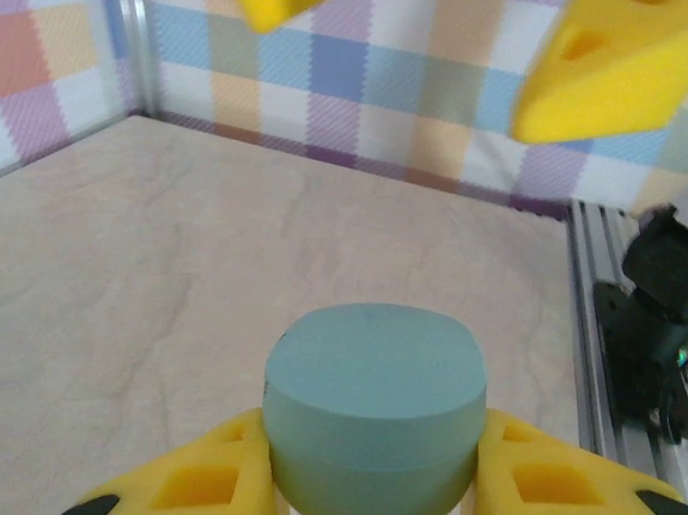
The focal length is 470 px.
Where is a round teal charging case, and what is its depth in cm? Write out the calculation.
Position in the image: (373, 386)
Edge pixels: (263, 420), (483, 420)
Size in the image = 483 - 263 = 220 px
True size: about 3.5 cm
Depth = focal length * true size / size in the image = 470 * 3.5 / 220 = 7.5 cm
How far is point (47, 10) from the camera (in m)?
0.61
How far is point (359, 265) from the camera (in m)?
0.53
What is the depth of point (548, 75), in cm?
8.0
